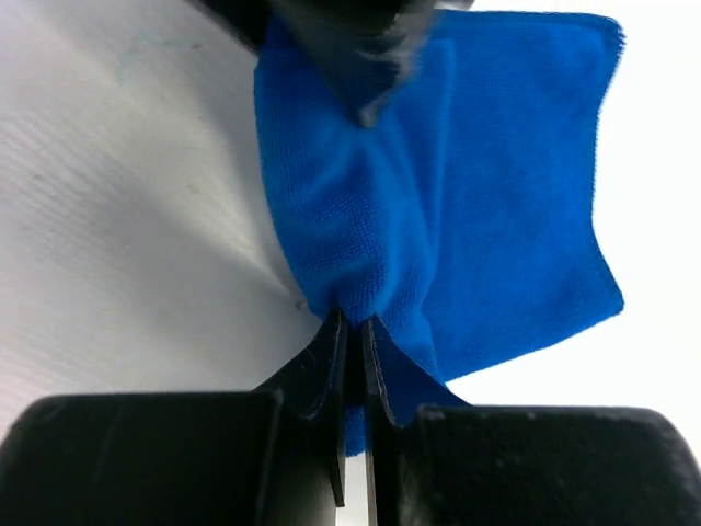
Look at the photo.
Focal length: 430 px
- deeper object, point (103, 183) vs point (617, 133): Point (617, 133)
- closer one (point (641, 402), point (655, 201)): Point (655, 201)
- depth of point (346, 299): 14cm
- estimated 3D distance, point (641, 402) to point (346, 299): 22cm
- point (103, 183) to point (12, 328) dist: 6cm
